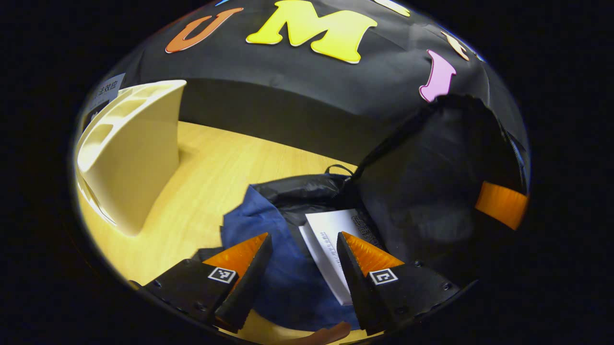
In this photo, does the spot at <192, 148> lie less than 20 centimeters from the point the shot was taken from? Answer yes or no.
No.
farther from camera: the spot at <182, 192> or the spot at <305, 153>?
spot at <305, 153>
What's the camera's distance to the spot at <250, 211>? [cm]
18.4
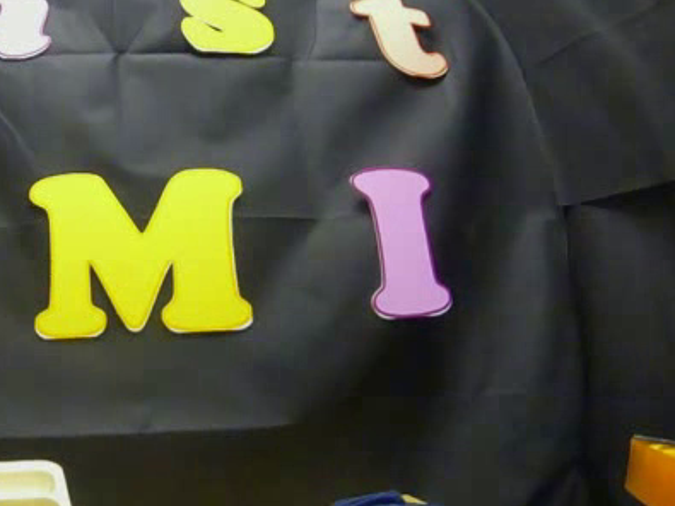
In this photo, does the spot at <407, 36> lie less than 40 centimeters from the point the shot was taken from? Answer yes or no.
No.
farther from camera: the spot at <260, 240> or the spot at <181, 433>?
spot at <260, 240>
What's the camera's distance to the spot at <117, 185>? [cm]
80.0
